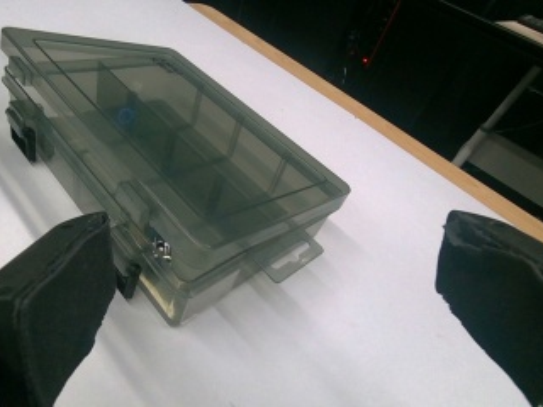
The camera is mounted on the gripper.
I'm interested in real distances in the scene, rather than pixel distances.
line length point (243, 82) to point (523, 248) = 383 mm
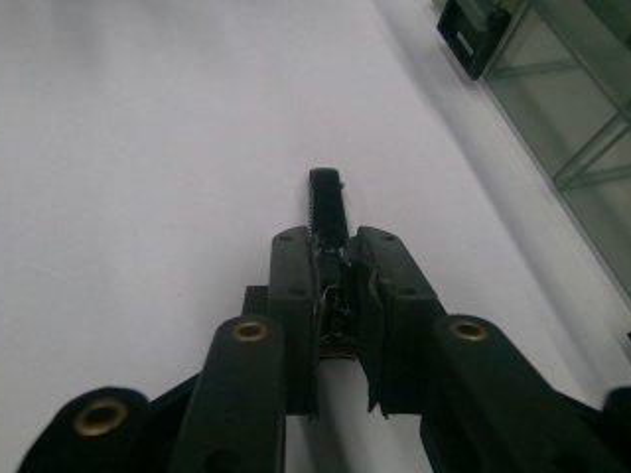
line length point (519, 265) to point (505, 60) = 67 mm
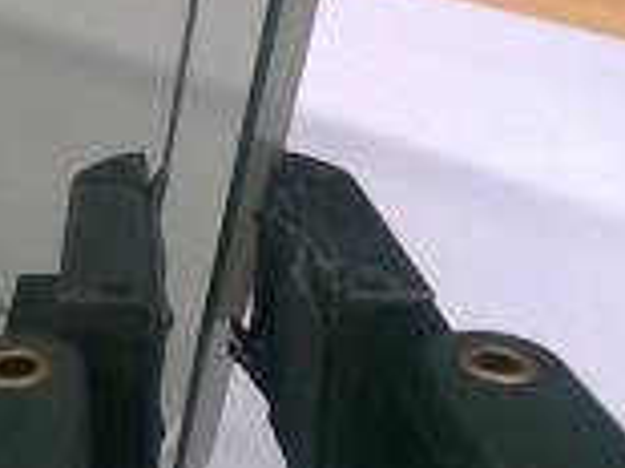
line length point (449, 30) to point (46, 296) = 206 mm
